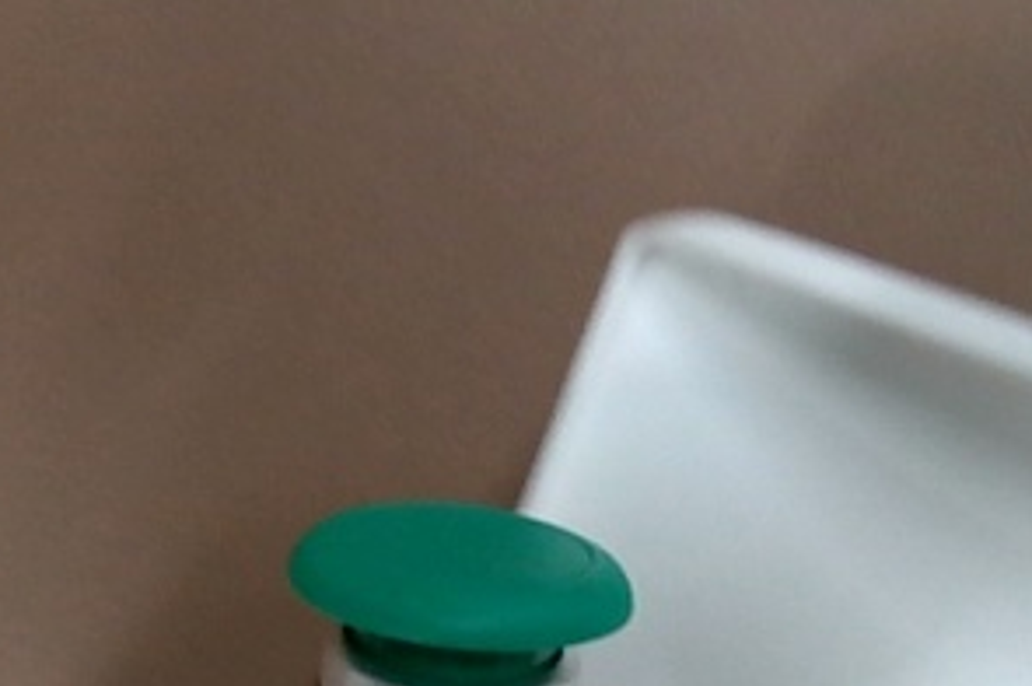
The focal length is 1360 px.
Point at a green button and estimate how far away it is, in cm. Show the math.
Location: (449, 593)
Opposite edges: (297, 585), (632, 607)
Span in pixels = √((632 - 297)² + (607 - 585)²) = 336 px
Physical span ≈ 3.7 cm
Depth = focal length × physical span / span in pixels = 1360 × 3.7 / 336 = 15.0 cm
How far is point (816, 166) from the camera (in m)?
0.26
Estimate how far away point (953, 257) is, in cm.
26.3
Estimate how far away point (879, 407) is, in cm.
24.2
